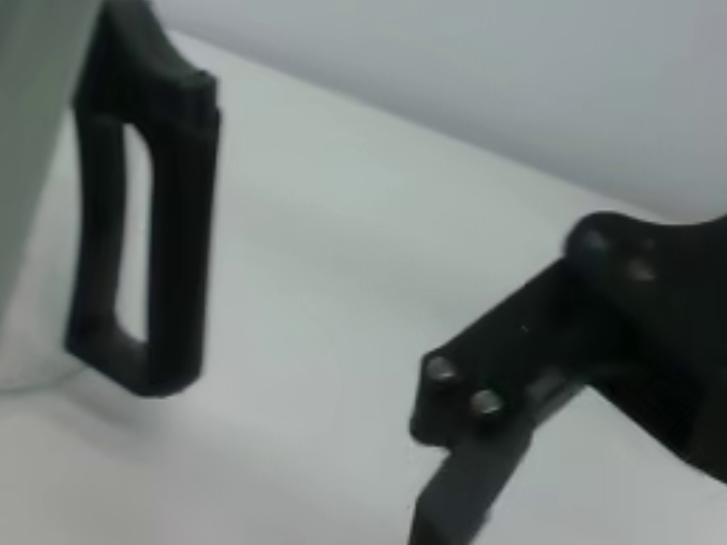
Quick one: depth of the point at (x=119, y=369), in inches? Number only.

18.5

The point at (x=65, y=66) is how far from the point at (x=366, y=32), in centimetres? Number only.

60.6

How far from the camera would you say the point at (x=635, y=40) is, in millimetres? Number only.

827

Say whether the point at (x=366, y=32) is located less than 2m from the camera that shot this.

yes

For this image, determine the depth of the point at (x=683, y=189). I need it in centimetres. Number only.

84.4

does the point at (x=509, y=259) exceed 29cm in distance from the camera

yes

